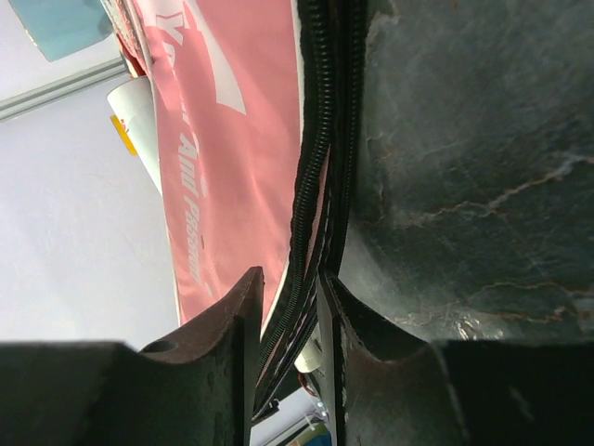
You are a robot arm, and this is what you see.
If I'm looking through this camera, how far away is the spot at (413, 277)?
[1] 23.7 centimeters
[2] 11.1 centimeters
[2] 11.1 centimeters
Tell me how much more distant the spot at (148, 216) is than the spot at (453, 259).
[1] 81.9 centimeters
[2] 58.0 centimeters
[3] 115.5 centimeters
[1] 81.9 centimeters
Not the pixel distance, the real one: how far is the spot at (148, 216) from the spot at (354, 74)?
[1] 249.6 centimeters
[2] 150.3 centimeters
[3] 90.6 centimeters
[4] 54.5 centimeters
[3] 90.6 centimeters
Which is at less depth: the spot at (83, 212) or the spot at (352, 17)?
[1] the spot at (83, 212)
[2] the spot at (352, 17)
[2] the spot at (352, 17)
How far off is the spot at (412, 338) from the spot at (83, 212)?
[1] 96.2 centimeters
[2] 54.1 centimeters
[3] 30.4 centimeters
[1] 96.2 centimeters
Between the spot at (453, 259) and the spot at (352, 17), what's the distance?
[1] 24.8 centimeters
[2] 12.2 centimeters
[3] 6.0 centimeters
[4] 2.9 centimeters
[3] 6.0 centimeters
